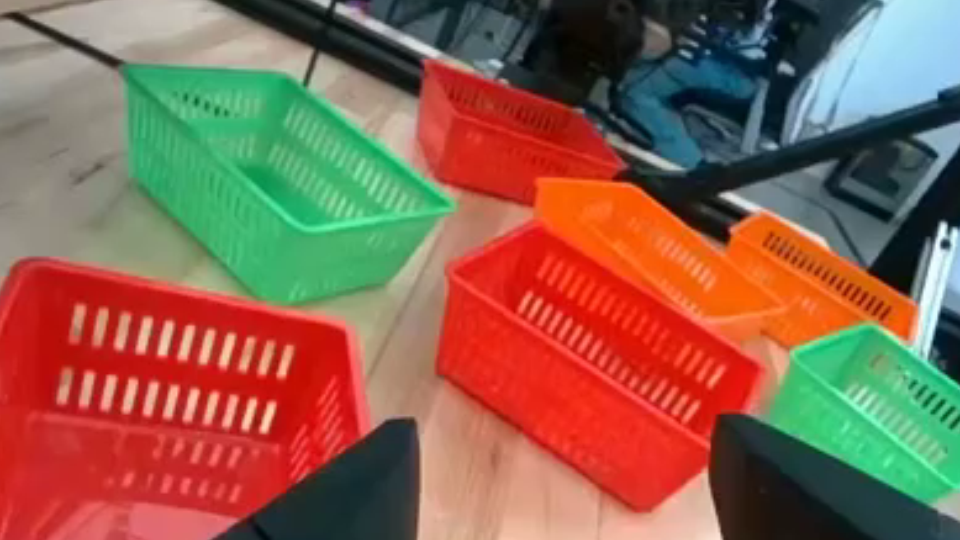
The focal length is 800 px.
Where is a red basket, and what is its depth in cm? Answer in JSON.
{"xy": [662, 371], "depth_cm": 44.0}
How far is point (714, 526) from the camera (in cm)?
39.0
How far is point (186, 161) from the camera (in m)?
0.384
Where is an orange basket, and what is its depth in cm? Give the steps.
Location: (608, 218)
Edge pixels: (550, 180), (764, 322)
Apparent size = √((764 − 550)² + (322 − 180)²) = 257 px
Physical size ≈ 17.9 cm
Depth = focal length × physical size / apparent size = 800 × 17.9 / 257 = 55.7 cm
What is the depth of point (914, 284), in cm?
73.2
